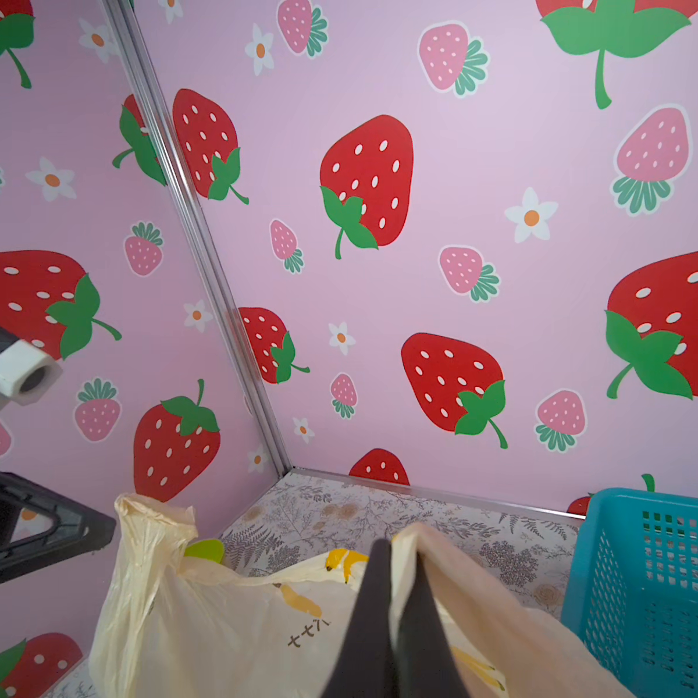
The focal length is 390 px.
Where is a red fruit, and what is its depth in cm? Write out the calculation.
Position in the image: (175, 449)
Edge pixels: (153, 407), (194, 478)
Apparent span = √((194 - 153)² + (478 - 407)²) = 82 px
Actual span ≈ 15.9 cm
Depth = focal length × actual span / apparent span = 390 × 15.9 / 82 = 75.6 cm
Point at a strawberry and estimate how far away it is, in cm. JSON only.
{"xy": [369, 161], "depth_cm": 58.9}
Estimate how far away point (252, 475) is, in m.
0.903
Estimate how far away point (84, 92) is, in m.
0.673
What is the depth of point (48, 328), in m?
0.617
